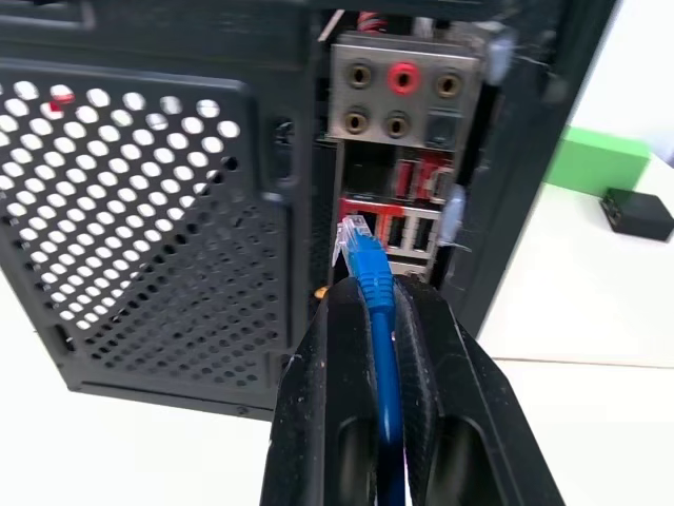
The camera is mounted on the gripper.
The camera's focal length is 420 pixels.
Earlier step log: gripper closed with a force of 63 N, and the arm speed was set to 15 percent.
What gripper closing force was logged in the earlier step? It was 63 N.
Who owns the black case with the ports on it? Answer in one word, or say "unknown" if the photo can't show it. Unknown
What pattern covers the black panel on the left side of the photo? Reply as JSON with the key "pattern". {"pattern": "rows of round holes"}
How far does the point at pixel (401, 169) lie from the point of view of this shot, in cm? 13.1 cm
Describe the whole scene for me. A black gripper holds a blue cable with a clear plug in front of a black case that has a perforated panel and a strip of metal ports. The case is on a white surface, with a green block and a small black object off to the right.
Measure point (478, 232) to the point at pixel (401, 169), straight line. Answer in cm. 3.6 cm
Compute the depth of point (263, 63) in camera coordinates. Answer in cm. 11.3 cm
